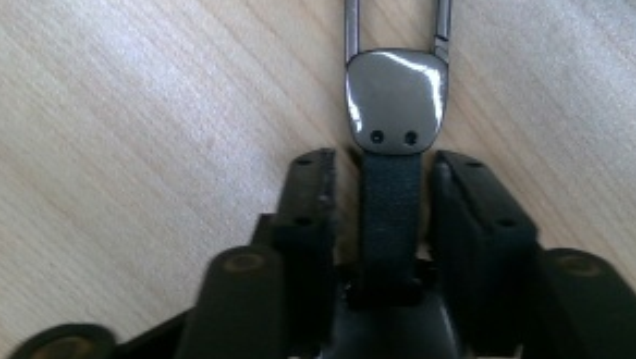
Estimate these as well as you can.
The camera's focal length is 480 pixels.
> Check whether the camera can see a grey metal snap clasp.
yep
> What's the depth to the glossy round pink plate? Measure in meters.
I don't see any glossy round pink plate in this image.
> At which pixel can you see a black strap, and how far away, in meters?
(390, 207), 0.086 m
